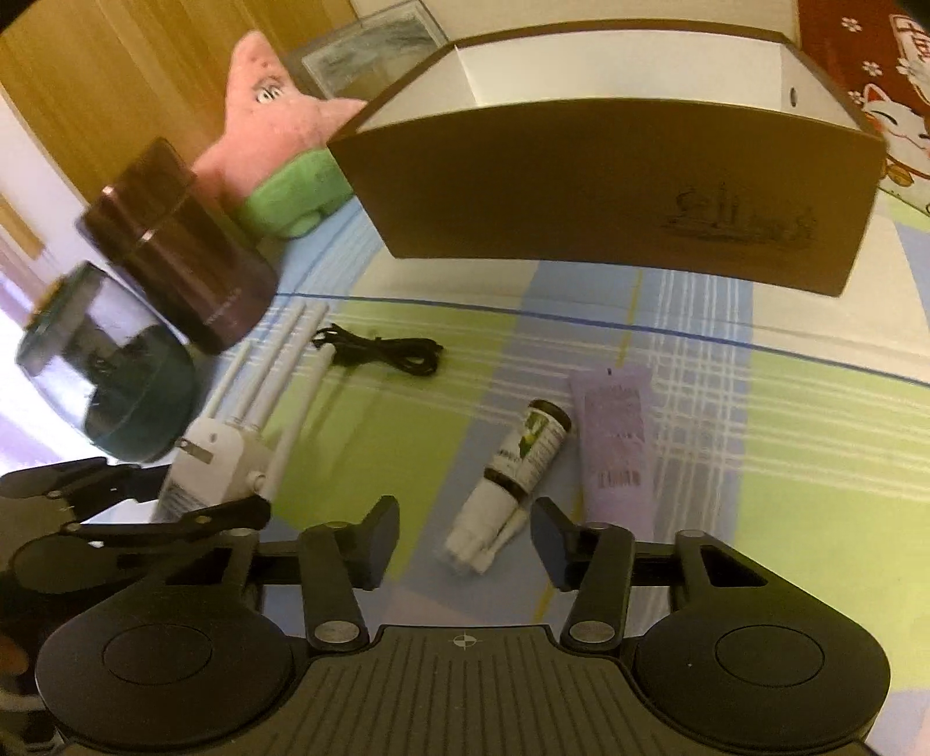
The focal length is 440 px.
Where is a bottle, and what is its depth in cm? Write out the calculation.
Location: (492, 515)
Edges: (461, 569), (558, 406)
Size in pixels = √((558 - 461)² + (569 - 406)²) = 190 px
Actual size ≈ 9.0 cm
Distance = focal length × actual size / size in pixels = 440 × 9.0 / 190 = 20.8 cm
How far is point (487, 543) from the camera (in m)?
0.191
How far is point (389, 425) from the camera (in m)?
0.257
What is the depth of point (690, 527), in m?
0.173
